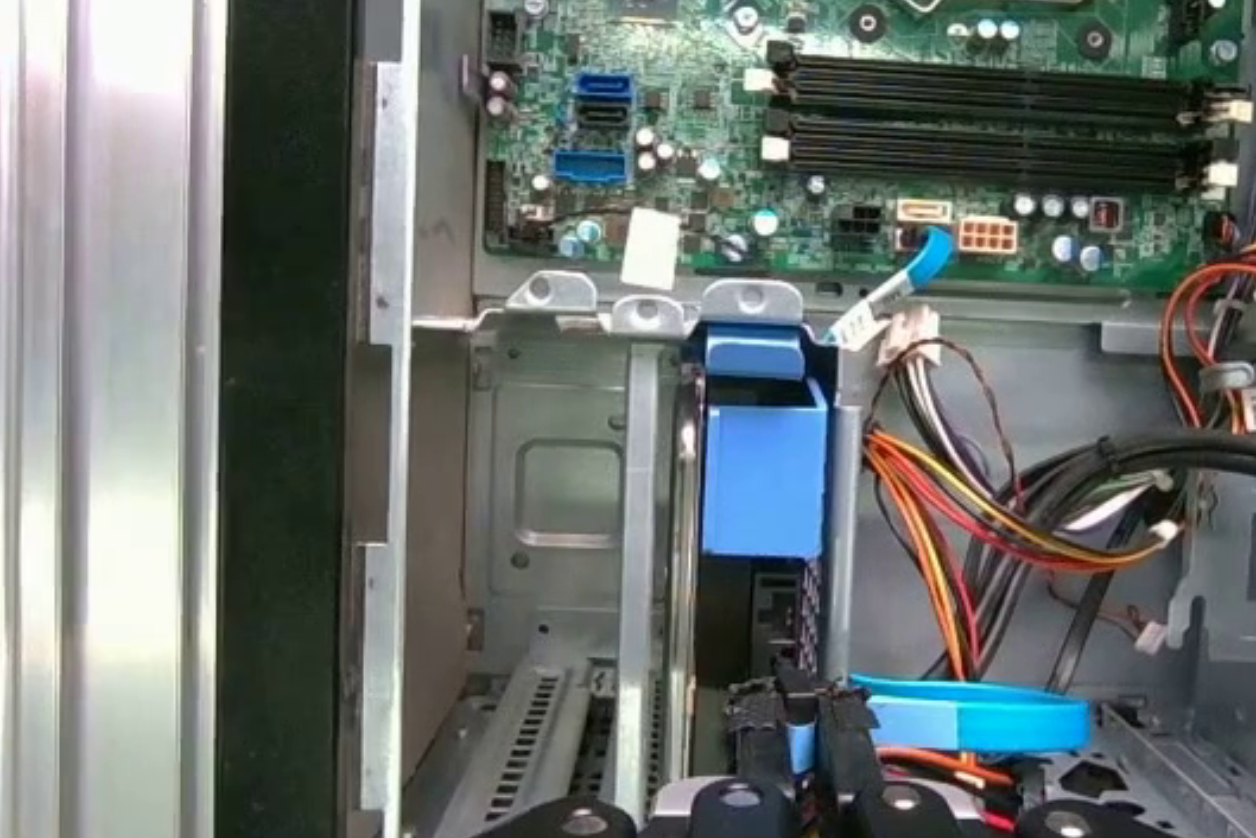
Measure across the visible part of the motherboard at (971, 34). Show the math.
Actual size ≈ 24.6 cm
Edge pixels: (486, 22), (1241, 41)
Size in the image = √((1241 - 486)² + (41 - 22)²) = 755 px
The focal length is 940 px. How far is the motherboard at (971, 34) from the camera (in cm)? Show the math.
Depth = focal length · actual size / size in the image = 940 · 24.6 / 755 = 30.6 cm
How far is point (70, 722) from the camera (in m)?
0.32
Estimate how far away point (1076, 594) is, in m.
0.33
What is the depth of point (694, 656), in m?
0.17
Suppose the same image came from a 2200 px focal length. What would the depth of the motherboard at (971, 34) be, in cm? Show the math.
Depth = focal length · actual size / size in the image = 2200 · 24.6 / 755 = 71.7 cm
